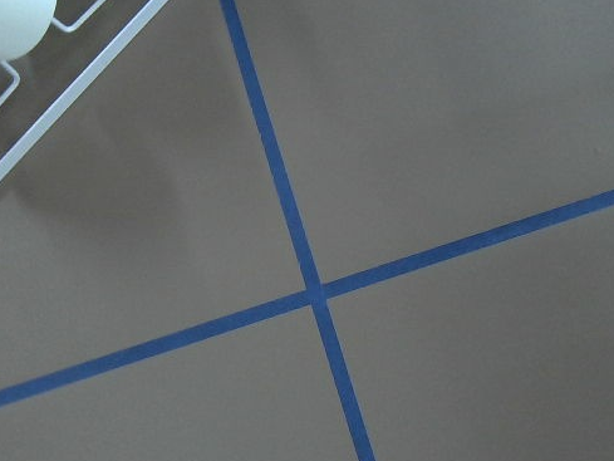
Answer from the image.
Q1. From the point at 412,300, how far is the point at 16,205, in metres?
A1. The distance is about 0.264m.

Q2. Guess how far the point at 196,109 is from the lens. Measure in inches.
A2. I'd say 15.4in.

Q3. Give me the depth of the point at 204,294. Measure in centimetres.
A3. Roughly 37.8cm from the viewpoint.

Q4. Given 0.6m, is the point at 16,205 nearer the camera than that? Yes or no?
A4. Yes.

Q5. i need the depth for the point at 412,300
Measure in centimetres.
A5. It's about 36.9cm away.

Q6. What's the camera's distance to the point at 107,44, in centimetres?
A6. Approximately 39.9cm.

